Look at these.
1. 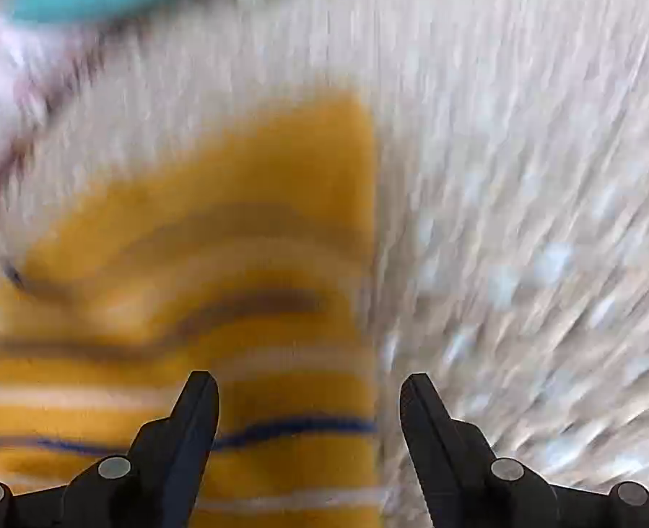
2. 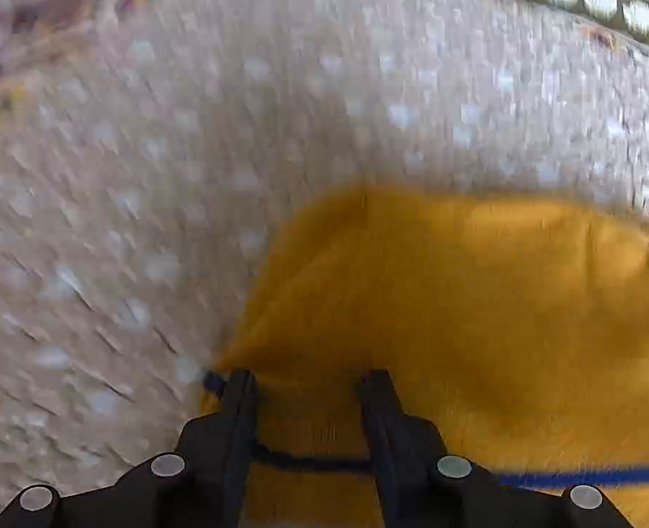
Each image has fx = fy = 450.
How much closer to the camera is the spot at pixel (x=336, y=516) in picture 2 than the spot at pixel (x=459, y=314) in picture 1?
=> 77 millimetres
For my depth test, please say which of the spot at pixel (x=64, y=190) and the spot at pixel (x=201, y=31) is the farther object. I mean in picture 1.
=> the spot at pixel (x=201, y=31)
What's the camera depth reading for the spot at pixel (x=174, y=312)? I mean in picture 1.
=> 202 millimetres
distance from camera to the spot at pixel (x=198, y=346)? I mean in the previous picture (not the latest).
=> 188 millimetres
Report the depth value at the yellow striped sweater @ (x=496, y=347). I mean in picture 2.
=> 134 millimetres
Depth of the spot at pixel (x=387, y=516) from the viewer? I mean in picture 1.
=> 145 millimetres
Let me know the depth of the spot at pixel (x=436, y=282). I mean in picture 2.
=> 144 millimetres
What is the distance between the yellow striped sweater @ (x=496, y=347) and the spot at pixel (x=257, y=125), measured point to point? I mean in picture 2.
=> 165 millimetres
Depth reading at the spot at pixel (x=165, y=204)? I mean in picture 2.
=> 194 millimetres
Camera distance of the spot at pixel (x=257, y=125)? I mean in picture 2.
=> 228 millimetres
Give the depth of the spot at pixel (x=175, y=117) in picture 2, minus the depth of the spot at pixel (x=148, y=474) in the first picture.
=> 152 millimetres
